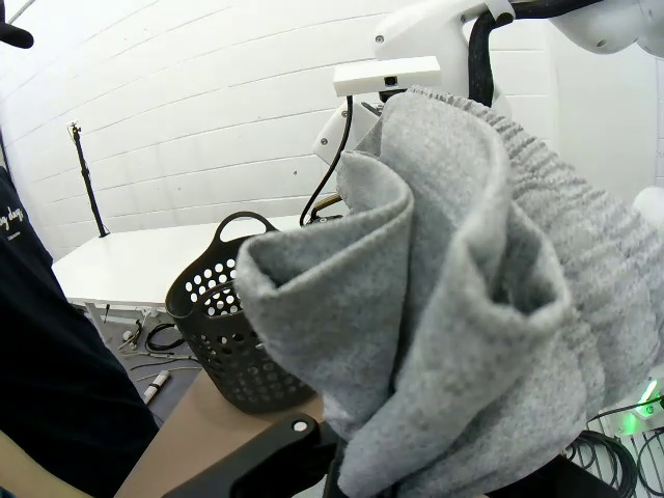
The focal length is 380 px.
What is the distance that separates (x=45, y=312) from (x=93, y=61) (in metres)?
1.906

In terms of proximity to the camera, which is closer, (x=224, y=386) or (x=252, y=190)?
(x=224, y=386)

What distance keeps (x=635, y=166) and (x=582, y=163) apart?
0.282 metres

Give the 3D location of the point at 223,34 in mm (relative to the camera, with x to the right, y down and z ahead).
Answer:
(-481, -986, 1442)

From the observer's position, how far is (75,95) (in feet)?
5.607

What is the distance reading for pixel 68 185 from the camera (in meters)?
2.015

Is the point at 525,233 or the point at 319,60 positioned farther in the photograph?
the point at 319,60

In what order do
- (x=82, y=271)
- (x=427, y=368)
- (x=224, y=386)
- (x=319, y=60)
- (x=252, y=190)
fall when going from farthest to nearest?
(x=252, y=190) → (x=319, y=60) → (x=82, y=271) → (x=224, y=386) → (x=427, y=368)

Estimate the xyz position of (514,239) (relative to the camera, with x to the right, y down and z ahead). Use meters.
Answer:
(0.035, -0.003, 0.066)

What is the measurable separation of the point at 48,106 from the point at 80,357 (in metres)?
2.258

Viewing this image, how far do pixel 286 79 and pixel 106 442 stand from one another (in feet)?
4.883

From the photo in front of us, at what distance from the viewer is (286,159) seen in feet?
5.464

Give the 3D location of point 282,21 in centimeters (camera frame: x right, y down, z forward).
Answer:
(-20.3, -98.9, 137.5)

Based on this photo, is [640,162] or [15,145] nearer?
[640,162]

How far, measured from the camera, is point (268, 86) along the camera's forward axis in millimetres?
1526

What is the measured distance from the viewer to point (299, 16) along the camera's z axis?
1354mm

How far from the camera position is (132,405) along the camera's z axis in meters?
0.518

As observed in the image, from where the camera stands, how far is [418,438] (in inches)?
2.50

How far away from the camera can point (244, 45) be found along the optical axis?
1452 millimetres

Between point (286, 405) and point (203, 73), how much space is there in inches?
61.58

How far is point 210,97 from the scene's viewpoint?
1.593 metres

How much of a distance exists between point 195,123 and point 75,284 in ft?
3.174

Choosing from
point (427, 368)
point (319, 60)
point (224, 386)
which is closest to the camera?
point (427, 368)
